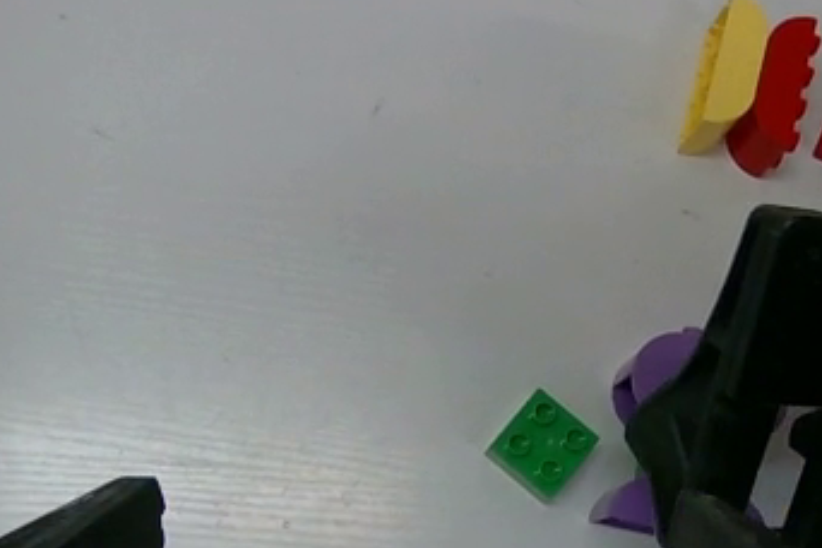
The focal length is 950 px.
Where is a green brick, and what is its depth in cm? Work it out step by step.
Position in the image: (544, 443)
Opposite edges: (510, 418), (576, 474)
Size in pixels = sqrt((576 - 510)^2 + (474 - 418)^2) = 87 px
Real size: about 3.4 cm
Distance from the camera = focal length * real size / size in pixels = 950 * 3.4 / 87 = 37.1 cm
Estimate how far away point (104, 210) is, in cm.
39.1
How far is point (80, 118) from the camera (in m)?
0.398
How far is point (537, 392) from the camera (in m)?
0.371
